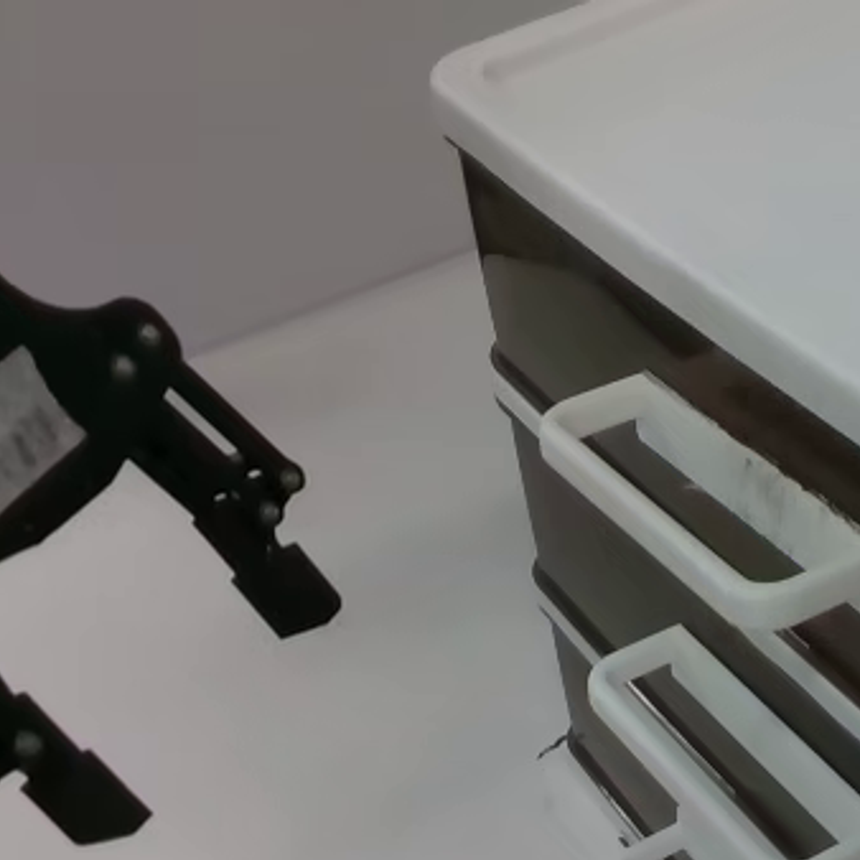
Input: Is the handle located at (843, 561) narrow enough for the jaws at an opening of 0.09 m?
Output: Yep
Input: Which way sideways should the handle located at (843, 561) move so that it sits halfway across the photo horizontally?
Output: left
